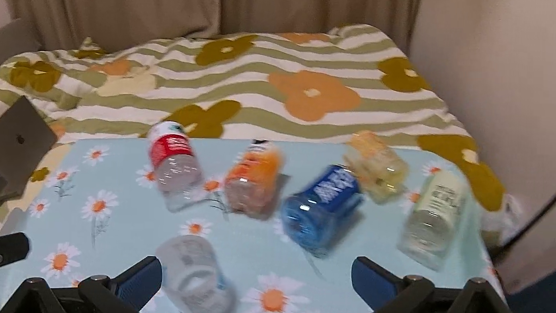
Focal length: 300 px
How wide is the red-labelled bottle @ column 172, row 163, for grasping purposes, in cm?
Roughly 6.2 cm.
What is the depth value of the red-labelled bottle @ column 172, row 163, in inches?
Roughly 14.4 in.
